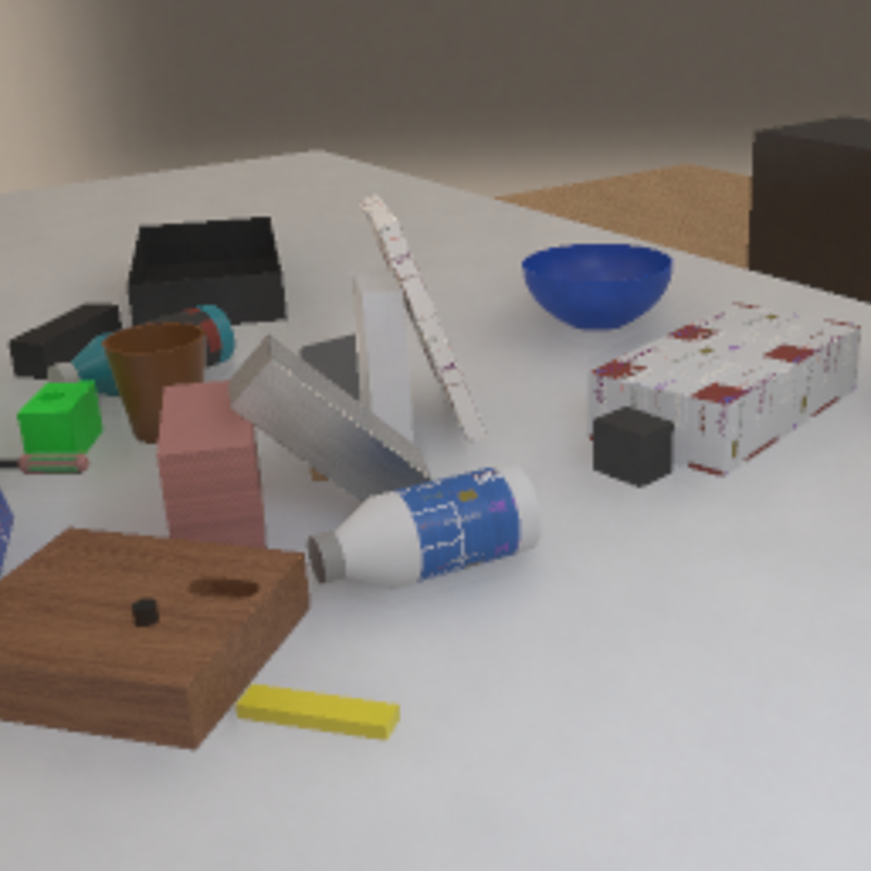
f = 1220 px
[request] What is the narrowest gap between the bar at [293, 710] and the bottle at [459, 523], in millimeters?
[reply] 91
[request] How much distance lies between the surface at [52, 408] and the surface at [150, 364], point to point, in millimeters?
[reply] 82
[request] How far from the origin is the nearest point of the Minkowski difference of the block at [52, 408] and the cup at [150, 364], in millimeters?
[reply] 21
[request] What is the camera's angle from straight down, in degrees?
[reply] 67
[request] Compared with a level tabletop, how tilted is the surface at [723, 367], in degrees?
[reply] 0
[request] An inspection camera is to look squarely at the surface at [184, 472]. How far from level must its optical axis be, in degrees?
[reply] 1
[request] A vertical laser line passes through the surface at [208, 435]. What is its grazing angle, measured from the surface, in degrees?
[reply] 88
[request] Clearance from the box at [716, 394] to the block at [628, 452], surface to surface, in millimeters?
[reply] 9
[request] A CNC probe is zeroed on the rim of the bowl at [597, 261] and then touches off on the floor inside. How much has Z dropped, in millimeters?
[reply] 59
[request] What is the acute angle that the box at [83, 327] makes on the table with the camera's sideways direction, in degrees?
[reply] 71
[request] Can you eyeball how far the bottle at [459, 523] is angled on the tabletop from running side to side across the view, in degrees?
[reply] 25
